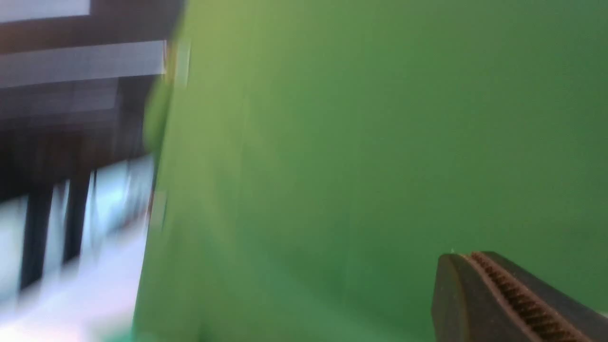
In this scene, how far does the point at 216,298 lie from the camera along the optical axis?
65.4 centimetres

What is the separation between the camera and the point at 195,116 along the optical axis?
0.647m

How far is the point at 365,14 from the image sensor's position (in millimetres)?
595

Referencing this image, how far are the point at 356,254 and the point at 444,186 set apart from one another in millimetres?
161

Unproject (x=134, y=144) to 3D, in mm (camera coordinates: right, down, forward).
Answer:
(-776, -146, 1947)

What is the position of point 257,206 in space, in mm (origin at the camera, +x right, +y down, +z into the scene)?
(-73, 45, 642)

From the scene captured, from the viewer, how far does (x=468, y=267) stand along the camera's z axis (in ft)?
0.344

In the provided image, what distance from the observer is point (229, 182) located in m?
0.644

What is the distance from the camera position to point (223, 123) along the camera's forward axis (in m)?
0.641

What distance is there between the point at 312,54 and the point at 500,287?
1.816ft

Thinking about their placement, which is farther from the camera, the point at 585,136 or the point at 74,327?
the point at 74,327

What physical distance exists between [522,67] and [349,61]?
226 millimetres

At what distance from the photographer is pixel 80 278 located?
86.9cm

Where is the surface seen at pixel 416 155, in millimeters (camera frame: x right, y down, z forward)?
(156, -30, 607)

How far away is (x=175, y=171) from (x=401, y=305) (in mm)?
395

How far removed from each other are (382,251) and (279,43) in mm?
338

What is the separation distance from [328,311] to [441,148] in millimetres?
291

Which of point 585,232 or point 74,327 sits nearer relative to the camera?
point 585,232

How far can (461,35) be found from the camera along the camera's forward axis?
1.875 ft

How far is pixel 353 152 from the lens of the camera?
0.620m
